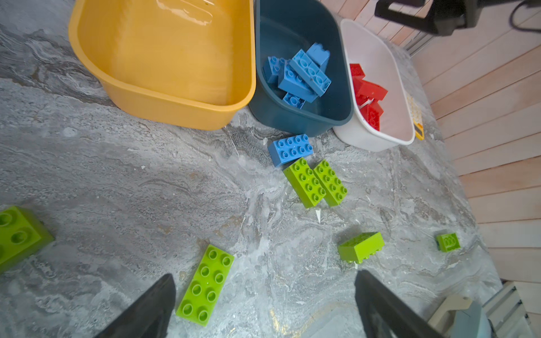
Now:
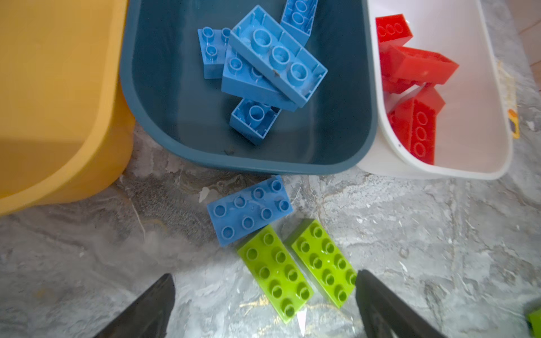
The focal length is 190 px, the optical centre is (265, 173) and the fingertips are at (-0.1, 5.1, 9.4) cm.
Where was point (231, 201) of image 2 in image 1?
[285, 140]
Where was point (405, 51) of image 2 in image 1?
[362, 81]
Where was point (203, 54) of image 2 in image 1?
[271, 69]
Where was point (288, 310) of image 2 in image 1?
[315, 198]
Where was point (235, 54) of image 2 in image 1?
[290, 69]
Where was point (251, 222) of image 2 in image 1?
[295, 152]
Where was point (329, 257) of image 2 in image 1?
[332, 178]
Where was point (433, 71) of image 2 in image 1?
[376, 92]
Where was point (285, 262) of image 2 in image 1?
[312, 175]
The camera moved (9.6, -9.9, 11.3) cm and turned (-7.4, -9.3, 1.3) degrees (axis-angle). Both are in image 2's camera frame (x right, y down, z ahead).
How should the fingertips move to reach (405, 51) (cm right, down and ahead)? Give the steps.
Match in image 1: (362, 81)
Lens distortion: small, but non-square pixels can throw off triangulation
Depth ≈ 19.8 cm
Right of the camera ≈ 14.7 cm
Down from the camera ≈ -12.0 cm
Offset = (right, down, depth) - fingertips = (14.7, -12.0, 19.8) - (-0.1, 5.1, 9.4) = (14.8, -17.1, 10.4) cm
Between the fingers? no
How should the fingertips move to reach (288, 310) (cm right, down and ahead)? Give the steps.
Match in image 1: (315, 198)
Lens distortion: small
Corrected for the turn = (315, 198) rotated by (7.4, 9.3, -1.3) degrees = (350, 172)
Shift in y = 172 - 310 = -138 px
Pixels from centre = 172 - 173 = -1 px
Depth = (focal length * move down - pixels from centre * move ahead) / shift = (190 * (-9.9) - (-1) * 11.3) / (-138) = (-1881 - (-11.3)) / (-138) = -1869.7 / (-138) = 13.5 cm
Right of the camera ≈ 1.7 cm
Down from the camera ≈ 9.1 cm
Offset = (right, down, depth) - fingertips = (1.7, 9.1, 13.5) - (-0.1, 5.1, 9.4) = (1.8, 4.0, 4.1) cm
Between the fingers? no
